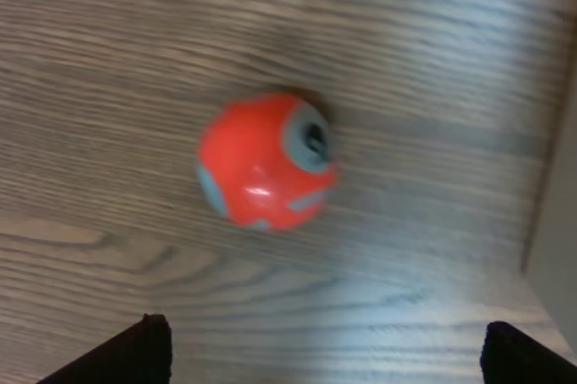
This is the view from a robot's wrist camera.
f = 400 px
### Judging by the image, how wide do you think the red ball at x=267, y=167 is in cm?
roughly 5.2 cm

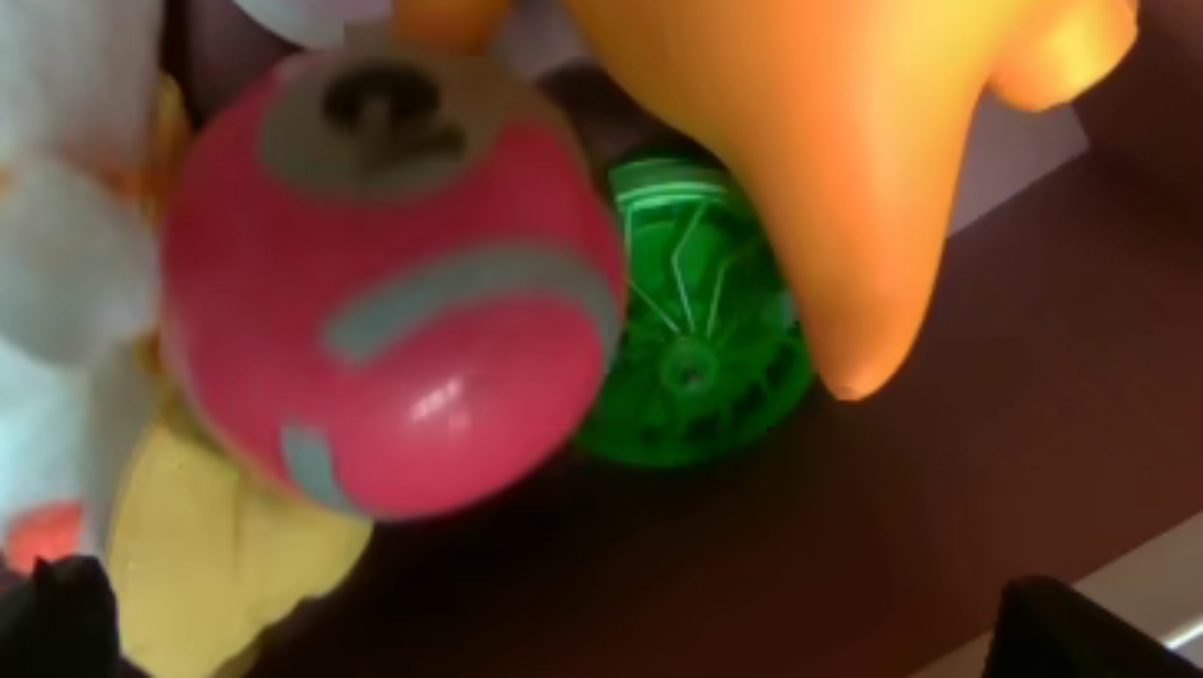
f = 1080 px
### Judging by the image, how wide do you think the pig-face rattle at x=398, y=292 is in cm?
roughly 5.2 cm

